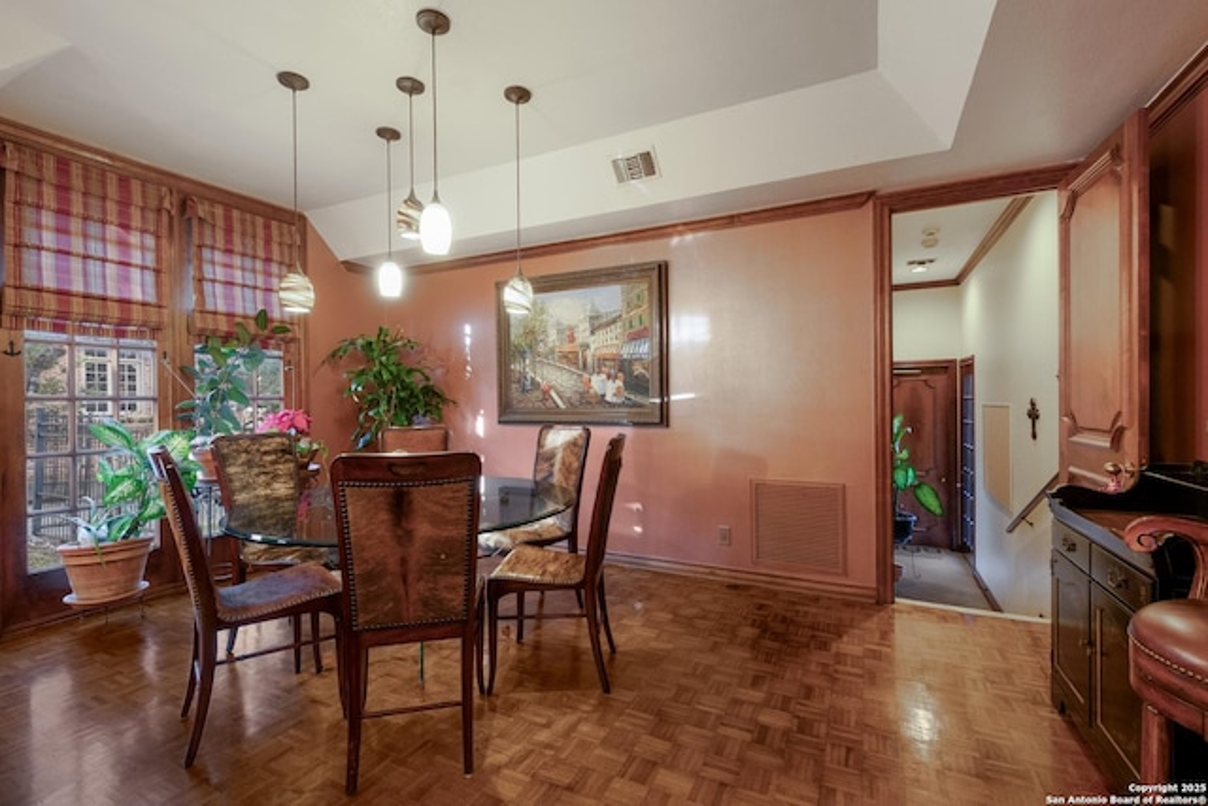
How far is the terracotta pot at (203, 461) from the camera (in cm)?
313.5
